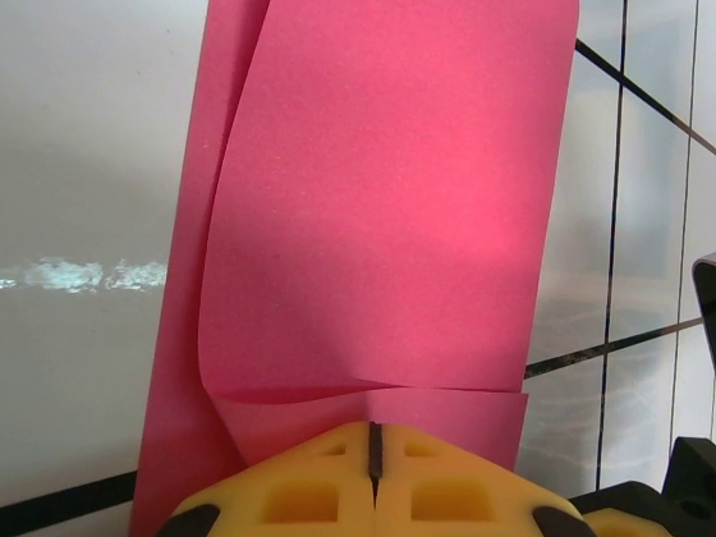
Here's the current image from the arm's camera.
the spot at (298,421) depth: 87 millimetres.
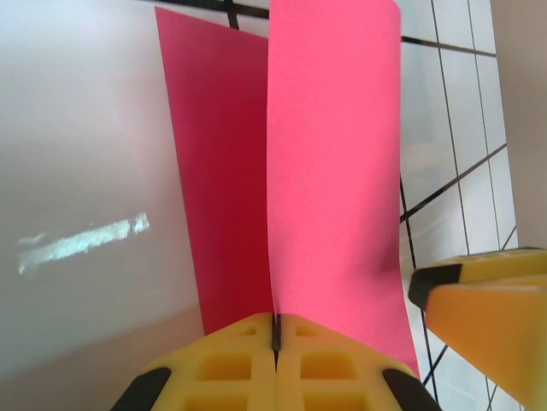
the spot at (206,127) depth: 100 millimetres.
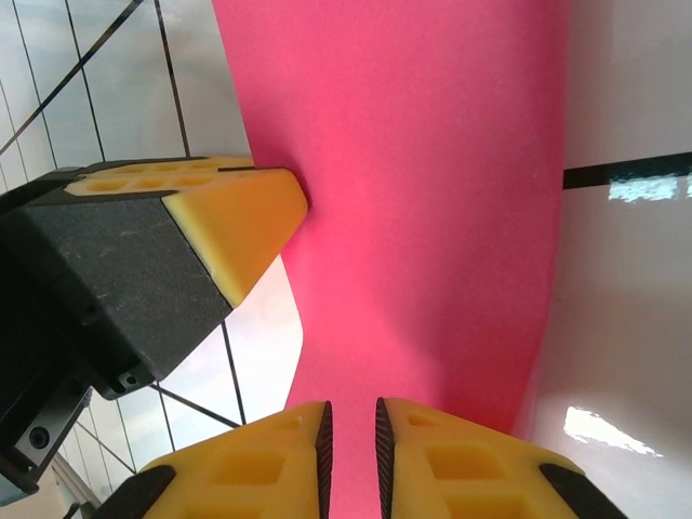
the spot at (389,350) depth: 128 millimetres.
